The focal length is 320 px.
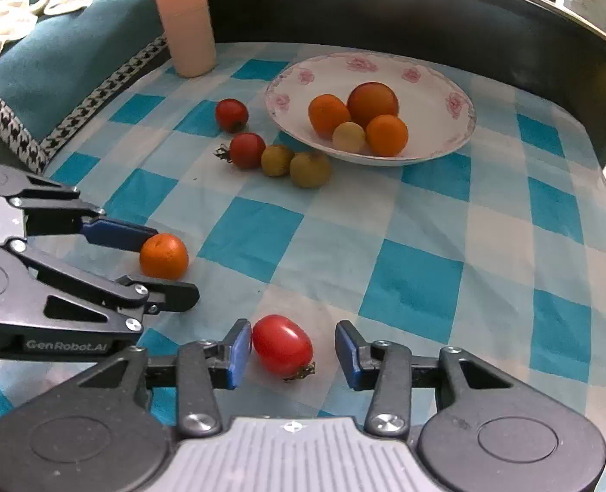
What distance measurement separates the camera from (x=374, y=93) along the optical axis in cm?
22.9

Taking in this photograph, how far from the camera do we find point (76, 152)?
0.284 metres

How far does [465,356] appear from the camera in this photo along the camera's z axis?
82 millimetres

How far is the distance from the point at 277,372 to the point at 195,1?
15.07 inches

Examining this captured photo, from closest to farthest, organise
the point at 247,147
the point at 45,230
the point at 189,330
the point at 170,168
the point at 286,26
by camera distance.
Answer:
the point at 45,230 → the point at 189,330 → the point at 247,147 → the point at 170,168 → the point at 286,26

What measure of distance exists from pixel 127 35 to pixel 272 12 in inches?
7.81

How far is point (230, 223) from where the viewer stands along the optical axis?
0.220m

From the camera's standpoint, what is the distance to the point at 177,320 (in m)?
0.182

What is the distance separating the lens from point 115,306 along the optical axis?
0.122m

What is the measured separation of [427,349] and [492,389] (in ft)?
0.348

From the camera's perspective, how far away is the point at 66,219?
0.144m

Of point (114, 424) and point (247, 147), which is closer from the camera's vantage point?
point (114, 424)

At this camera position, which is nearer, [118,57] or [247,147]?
[247,147]

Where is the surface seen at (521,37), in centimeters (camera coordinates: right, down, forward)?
(25.3, -24.1, 24.4)

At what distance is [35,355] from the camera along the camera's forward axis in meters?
0.078

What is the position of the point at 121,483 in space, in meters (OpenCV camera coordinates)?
(-0.029, 0.038, 0.034)

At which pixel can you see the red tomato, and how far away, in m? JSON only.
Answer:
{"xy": [282, 346], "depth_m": 0.130}

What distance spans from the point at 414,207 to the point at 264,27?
35.3 cm
